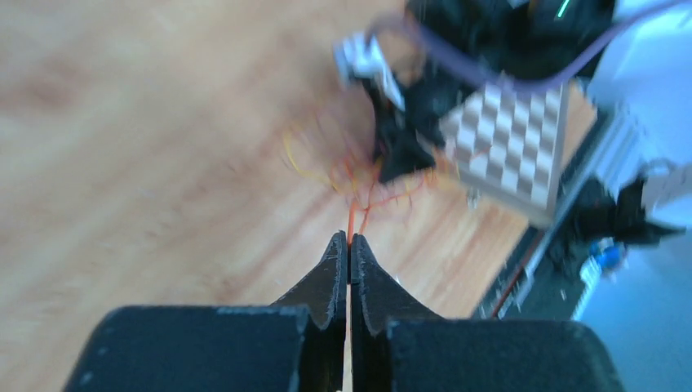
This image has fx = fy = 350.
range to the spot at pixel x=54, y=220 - 34.8 cm
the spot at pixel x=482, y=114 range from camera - 54.7 cm
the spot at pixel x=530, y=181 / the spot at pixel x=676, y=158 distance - 44.4 cm
